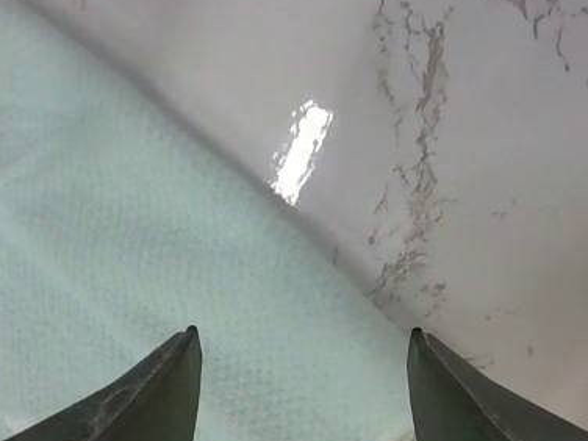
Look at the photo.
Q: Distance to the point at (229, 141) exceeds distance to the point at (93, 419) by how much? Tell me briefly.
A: Estimated 13.7 centimeters.
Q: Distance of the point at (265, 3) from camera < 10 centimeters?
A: no
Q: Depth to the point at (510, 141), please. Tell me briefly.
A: Estimated at 19.3 centimeters.
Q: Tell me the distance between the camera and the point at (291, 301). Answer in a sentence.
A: The camera is 22.6 centimeters from the point at (291, 301).
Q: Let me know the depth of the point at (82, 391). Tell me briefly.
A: 26.8 centimeters or so.
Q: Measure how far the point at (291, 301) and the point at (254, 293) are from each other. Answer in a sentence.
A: The distance is about 1.5 centimeters.
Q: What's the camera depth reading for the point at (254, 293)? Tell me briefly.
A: 23.2 centimeters, roughly.
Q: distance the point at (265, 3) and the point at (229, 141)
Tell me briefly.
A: Somewhere around 4.9 centimeters.
